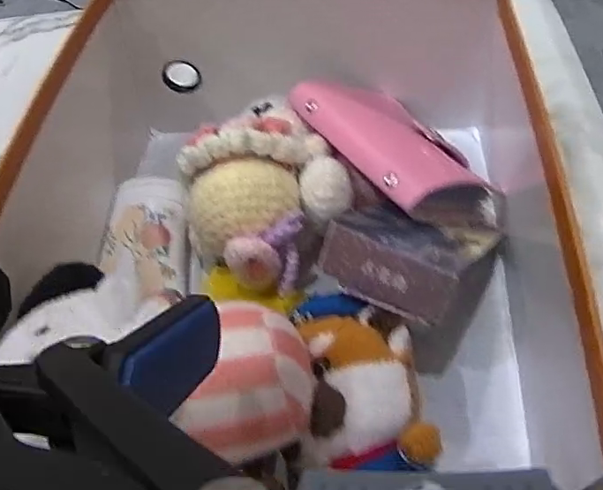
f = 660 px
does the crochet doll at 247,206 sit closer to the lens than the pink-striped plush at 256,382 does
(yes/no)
no

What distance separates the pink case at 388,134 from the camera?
~31.4 cm

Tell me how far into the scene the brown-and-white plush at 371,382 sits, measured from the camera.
~22.7 cm

